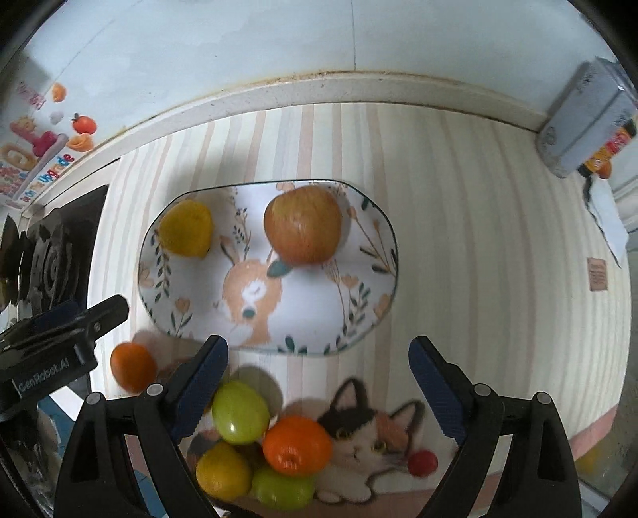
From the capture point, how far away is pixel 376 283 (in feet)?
0.684

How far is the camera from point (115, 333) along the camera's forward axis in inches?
10.13

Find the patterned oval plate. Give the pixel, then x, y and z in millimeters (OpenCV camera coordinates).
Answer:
[359,311], at (36, 35, 208)

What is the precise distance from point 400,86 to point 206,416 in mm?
455

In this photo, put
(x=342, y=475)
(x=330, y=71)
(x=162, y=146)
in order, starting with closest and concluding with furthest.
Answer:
1. (x=342, y=475)
2. (x=330, y=71)
3. (x=162, y=146)

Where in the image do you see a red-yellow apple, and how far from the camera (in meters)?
(303, 231), 0.178 meters

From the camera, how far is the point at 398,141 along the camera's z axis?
248 mm

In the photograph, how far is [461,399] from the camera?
0.203ft

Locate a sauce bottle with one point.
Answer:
[610,150]

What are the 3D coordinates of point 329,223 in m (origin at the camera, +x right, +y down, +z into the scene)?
(0.008, -0.035, 0.181)

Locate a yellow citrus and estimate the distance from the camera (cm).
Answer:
[217, 470], 16.4 cm

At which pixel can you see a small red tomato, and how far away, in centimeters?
(423, 462), 17.1 centimeters

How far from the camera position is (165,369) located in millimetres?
239

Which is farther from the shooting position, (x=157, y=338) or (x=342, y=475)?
(x=157, y=338)

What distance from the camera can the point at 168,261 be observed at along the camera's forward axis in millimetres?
249

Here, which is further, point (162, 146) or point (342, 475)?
point (162, 146)

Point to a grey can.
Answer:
(578, 128)

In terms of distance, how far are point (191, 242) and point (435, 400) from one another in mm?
225

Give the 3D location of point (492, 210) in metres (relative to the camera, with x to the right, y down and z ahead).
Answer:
(0.196, -0.068, 0.221)

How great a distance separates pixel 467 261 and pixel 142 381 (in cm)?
37.7

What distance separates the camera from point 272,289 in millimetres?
231

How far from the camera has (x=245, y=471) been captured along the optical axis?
6.92 inches

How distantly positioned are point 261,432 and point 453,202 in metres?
0.297
